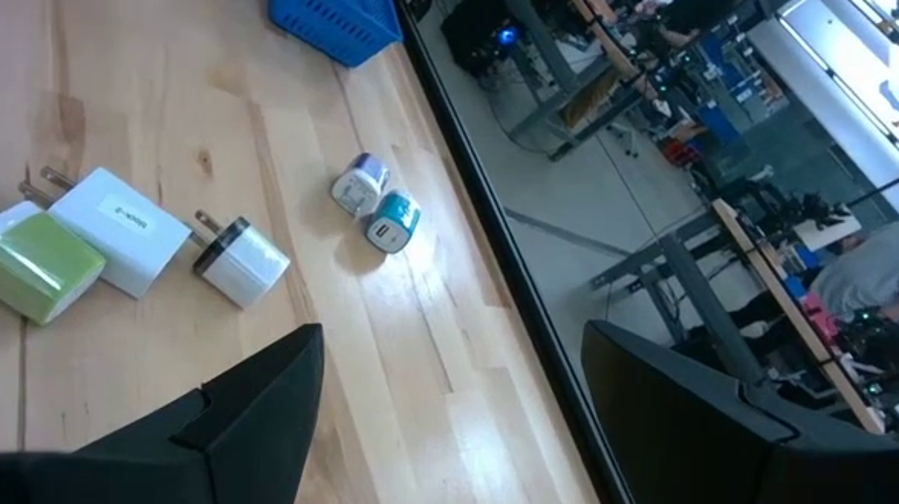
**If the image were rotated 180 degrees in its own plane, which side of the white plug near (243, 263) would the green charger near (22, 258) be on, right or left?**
Right.

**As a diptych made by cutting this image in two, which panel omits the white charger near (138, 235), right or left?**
Right.

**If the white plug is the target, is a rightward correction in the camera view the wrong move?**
Yes.

